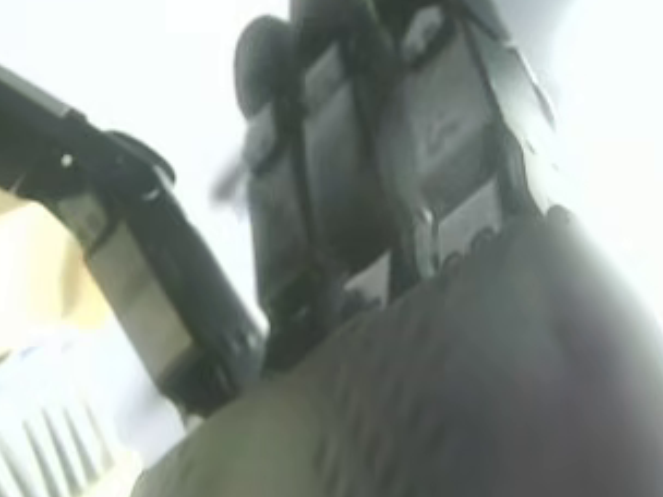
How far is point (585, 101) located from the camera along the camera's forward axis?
0.36 meters

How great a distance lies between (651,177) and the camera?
1.237 ft

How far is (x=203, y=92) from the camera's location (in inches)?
10.27

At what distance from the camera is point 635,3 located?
314 mm

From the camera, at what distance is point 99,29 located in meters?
0.19

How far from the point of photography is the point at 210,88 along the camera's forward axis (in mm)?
263

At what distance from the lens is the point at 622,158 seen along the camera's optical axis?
376 mm

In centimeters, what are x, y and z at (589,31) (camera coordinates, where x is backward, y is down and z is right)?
(-33.5, -9.9, 11.7)

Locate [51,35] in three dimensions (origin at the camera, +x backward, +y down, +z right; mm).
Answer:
(-180, -55, -72)

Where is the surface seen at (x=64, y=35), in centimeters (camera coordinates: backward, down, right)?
(-18.4, -5.6, -7.0)

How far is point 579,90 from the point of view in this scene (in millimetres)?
360

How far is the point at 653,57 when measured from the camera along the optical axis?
32.8 centimetres
